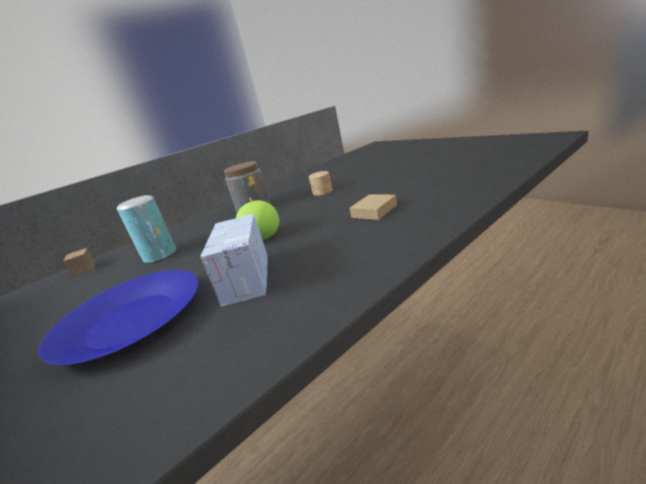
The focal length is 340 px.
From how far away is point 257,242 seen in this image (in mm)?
515

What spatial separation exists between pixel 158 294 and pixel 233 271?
169 mm

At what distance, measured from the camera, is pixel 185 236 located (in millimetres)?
781

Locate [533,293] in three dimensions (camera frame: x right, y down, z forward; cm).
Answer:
(97.8, 24.1, 157.6)

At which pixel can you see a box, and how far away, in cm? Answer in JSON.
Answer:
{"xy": [373, 207], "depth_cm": 62.0}

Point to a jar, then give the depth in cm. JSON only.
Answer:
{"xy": [245, 184], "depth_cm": 77.8}

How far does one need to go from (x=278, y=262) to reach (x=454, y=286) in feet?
4.708

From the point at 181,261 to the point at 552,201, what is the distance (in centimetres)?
258.1

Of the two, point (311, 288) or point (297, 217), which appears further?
point (297, 217)

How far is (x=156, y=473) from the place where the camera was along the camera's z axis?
0.863 feet

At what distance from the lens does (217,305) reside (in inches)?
18.58

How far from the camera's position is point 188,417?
0.305m

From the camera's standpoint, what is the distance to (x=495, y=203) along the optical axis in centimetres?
57.1

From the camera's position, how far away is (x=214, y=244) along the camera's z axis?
1.509 feet

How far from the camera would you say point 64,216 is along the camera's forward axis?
896 mm

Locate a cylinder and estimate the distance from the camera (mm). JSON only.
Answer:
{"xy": [320, 183], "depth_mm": 823}

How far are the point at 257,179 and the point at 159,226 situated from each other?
9.48 inches

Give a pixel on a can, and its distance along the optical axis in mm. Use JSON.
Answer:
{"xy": [147, 229], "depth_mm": 643}

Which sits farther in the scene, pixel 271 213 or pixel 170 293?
pixel 271 213

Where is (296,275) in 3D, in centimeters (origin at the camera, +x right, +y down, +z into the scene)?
(-3.9, 5.0, 49.7)

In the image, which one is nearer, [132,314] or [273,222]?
[132,314]
